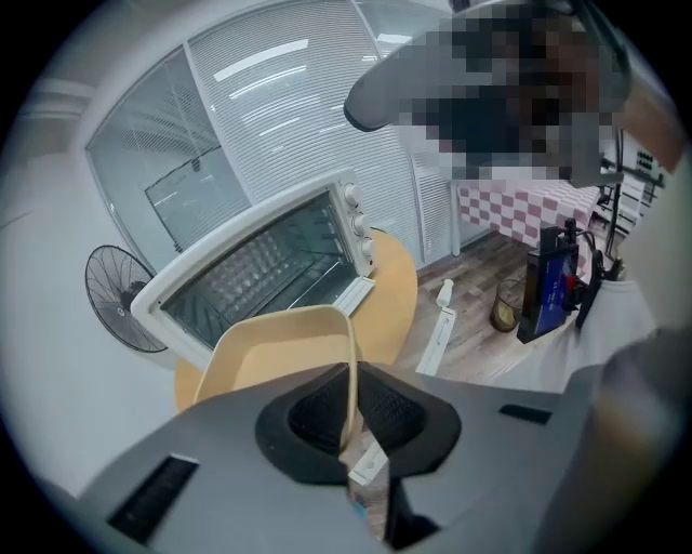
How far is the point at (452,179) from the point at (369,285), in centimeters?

about 128.3 centimeters

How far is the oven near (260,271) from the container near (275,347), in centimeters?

about 33.0 centimeters

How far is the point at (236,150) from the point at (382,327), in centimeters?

about 112.5 centimeters

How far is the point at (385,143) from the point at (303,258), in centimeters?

about 95.8 centimeters

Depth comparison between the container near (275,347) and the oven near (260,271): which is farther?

the oven

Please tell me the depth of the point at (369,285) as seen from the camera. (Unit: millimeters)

about 376 millimeters

